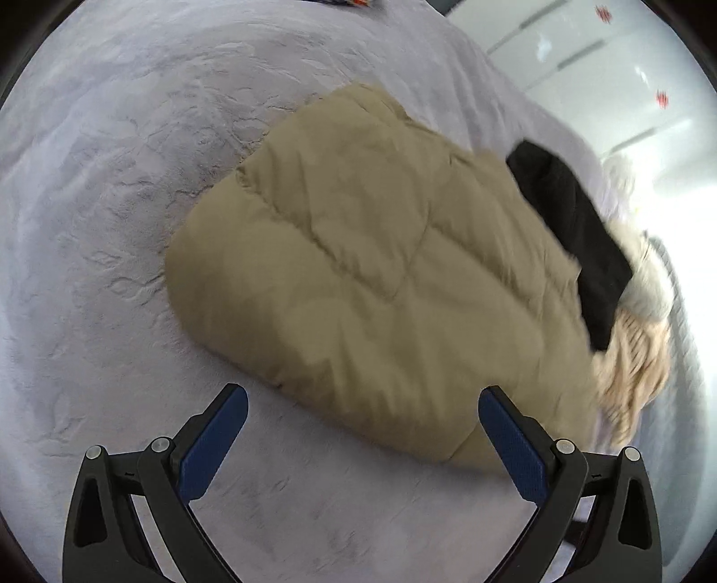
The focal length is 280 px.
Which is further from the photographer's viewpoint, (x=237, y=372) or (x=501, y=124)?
(x=501, y=124)

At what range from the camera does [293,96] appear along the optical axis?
0.636ft

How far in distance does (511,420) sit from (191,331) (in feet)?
0.48

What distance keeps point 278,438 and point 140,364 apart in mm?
85

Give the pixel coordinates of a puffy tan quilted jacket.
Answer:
(381, 278)

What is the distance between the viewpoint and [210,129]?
14.8cm

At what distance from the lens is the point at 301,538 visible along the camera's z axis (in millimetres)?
127

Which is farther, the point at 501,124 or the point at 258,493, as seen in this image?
the point at 501,124

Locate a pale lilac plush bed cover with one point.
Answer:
[112, 180]

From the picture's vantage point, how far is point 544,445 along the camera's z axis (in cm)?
6.1

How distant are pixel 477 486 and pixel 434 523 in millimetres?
63

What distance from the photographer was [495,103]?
465mm

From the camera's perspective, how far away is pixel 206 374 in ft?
0.41

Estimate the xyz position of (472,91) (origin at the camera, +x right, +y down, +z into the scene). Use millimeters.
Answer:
(248, -473, 433)

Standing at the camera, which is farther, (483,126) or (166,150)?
(483,126)

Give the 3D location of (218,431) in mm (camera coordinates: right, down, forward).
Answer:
(-48, 42, 79)

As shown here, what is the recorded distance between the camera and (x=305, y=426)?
148 millimetres

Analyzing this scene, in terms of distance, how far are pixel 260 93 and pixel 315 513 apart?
31.8 cm

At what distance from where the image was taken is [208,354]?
0.13m
